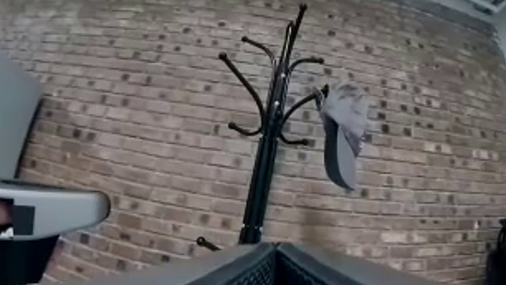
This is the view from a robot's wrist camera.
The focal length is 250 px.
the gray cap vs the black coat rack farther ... black coat rack
